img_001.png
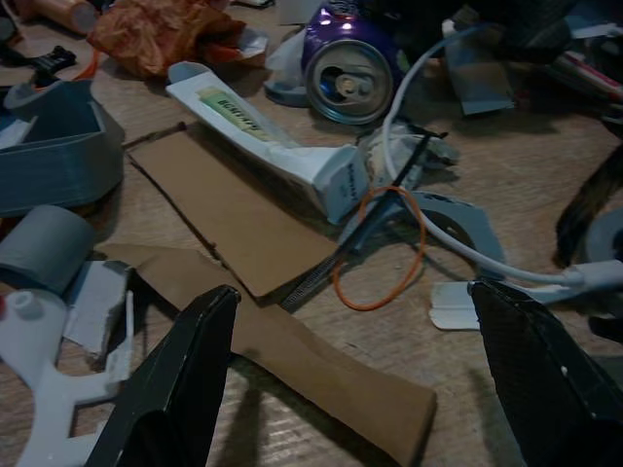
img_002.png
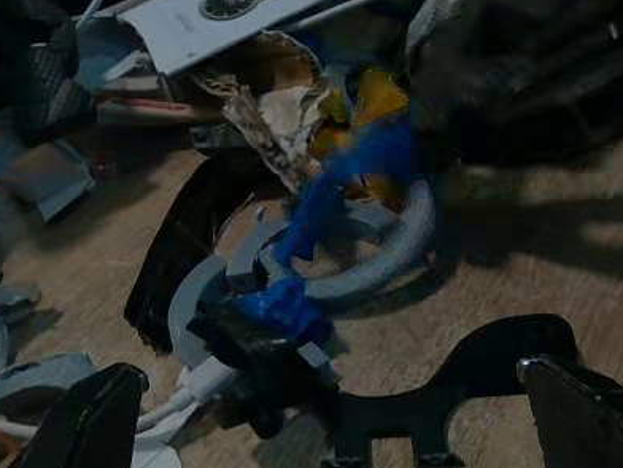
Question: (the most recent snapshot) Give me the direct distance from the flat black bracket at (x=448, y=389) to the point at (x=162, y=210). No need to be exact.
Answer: 149 mm.

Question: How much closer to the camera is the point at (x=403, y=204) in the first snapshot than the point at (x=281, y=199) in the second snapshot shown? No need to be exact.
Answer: 94 mm.

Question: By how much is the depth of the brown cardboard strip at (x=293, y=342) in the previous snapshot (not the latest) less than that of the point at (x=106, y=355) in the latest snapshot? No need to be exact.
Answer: 84 mm.

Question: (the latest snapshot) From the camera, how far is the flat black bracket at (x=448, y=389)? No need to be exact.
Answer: 188 mm.

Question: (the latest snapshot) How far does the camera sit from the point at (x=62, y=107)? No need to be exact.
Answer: 263 mm.

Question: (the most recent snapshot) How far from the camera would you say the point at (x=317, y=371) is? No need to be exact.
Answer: 188 mm.

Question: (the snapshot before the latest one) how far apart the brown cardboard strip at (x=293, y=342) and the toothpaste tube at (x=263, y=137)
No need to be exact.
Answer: 96 mm.

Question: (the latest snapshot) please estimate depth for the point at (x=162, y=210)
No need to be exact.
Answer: 279 mm.

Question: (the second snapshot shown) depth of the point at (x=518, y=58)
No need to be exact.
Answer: 185 mm.

